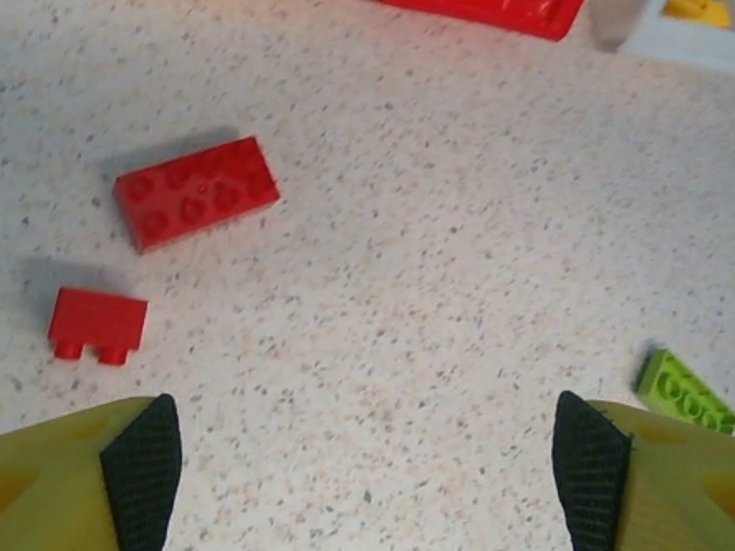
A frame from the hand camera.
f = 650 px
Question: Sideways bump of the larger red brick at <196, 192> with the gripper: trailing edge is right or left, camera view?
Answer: Right

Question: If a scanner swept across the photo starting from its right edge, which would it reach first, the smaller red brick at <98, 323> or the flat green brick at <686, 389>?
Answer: The flat green brick

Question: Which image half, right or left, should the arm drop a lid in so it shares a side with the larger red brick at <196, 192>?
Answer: Left

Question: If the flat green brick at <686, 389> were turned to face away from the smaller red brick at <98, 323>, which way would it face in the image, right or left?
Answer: Right

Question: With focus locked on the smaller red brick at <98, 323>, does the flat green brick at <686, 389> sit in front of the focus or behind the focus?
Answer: Behind the focus

